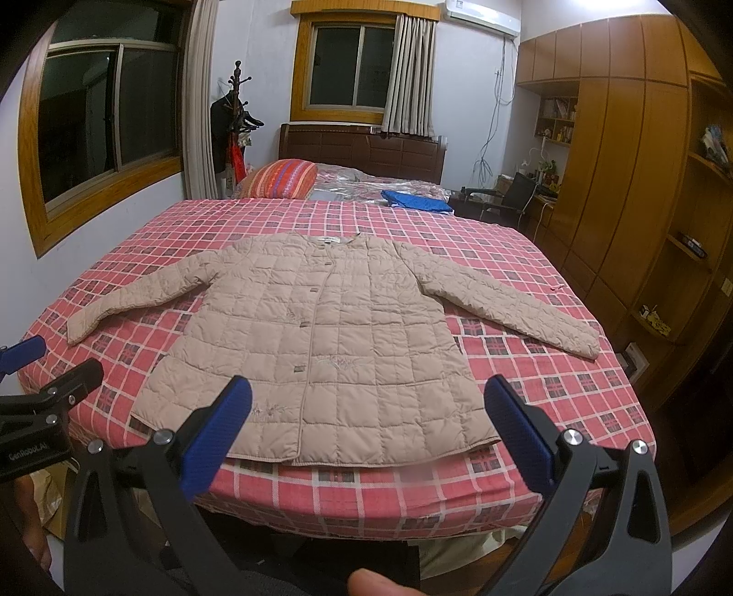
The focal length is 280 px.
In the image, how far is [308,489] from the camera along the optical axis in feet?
0.799

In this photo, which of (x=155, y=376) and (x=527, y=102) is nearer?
(x=155, y=376)

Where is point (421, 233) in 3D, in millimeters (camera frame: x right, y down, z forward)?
(150, -201, 797)

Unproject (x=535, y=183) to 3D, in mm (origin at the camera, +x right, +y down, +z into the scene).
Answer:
(1402, -1014, 1938)

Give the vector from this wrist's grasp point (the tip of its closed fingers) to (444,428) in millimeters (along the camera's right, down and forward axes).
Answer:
(86, 111, 171)

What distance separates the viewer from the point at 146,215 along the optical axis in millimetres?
1492

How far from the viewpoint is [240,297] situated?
0.467m

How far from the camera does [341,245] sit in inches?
25.91

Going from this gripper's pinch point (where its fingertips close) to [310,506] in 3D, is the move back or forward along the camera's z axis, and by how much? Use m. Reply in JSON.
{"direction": "forward", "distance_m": 0.099}

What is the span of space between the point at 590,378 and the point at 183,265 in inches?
33.72

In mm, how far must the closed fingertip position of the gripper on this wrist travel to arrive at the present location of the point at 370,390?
230

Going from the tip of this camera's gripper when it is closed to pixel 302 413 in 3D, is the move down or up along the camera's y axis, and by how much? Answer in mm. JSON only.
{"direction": "down", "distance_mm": 95}

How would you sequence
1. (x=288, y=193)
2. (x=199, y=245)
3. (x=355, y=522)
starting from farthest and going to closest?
(x=288, y=193)
(x=199, y=245)
(x=355, y=522)

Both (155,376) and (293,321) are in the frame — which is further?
(293,321)

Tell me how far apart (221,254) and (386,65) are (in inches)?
117.74

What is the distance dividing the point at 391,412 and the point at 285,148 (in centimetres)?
324.0

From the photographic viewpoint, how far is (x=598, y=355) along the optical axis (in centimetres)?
45.0

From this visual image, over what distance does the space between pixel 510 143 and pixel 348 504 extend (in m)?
3.398

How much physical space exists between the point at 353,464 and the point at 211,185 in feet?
8.625

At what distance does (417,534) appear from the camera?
252mm

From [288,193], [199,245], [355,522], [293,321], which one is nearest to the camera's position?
[355,522]

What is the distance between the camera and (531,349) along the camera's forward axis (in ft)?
1.481

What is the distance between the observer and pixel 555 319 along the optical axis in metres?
0.521

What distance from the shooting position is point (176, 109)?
4.787 feet

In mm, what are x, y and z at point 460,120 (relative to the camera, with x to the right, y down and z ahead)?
(967, -1958, 2456)

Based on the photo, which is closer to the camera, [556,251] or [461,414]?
[461,414]

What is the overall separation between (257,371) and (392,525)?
26.0 centimetres
